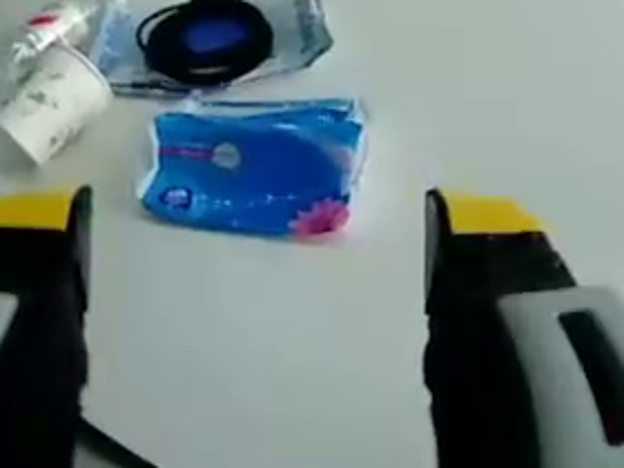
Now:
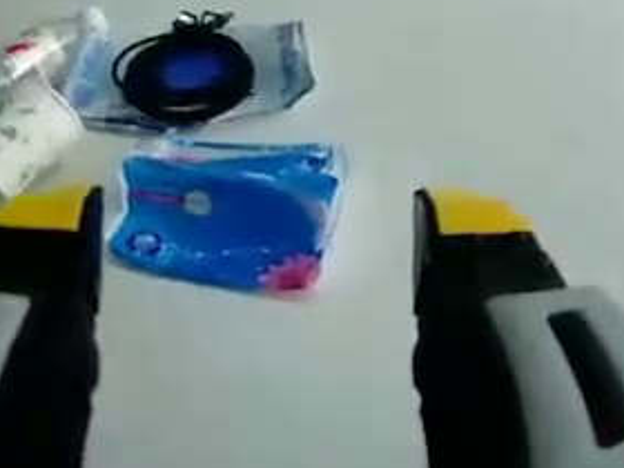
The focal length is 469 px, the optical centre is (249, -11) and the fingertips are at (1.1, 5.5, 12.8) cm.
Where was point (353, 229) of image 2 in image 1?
[376, 179]
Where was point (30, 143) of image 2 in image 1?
[59, 108]
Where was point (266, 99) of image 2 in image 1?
[286, 59]
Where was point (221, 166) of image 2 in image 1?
[248, 120]
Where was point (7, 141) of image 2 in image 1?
[37, 106]
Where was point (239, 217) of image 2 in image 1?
[267, 167]
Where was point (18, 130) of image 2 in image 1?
[48, 95]
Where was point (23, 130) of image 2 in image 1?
[52, 95]
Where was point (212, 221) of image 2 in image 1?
[242, 172]
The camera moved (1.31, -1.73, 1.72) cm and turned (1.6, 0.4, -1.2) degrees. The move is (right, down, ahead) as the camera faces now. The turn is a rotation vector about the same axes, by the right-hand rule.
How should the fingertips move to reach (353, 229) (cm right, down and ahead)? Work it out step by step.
In image 1: (376, 179)
Lens distortion: too large to triangulate
Depth by eye ≈ 24.9 cm
Right of the camera ≈ 6.2 cm
Down from the camera ≈ 14.4 cm
From the fingertips = (right, down, depth) - fingertips = (6.2, 14.4, 24.9) - (1.1, 5.5, 12.8) = (5.1, 8.9, 12.1) cm
Would the fingertips close on that exact spot? no
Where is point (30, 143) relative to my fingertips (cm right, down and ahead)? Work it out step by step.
In image 1: (59, 108)
Lens distortion: too large to triangulate
Depth by eye ≈ 29.1 cm
Right of the camera ≈ -15.4 cm
Down from the camera ≈ 10.9 cm
From the fingertips = (right, down, depth) - fingertips = (-15.4, 10.9, 29.1) - (1.1, 5.5, 12.8) = (-16.5, 5.4, 16.3) cm
Would the fingertips close on that exact spot? no
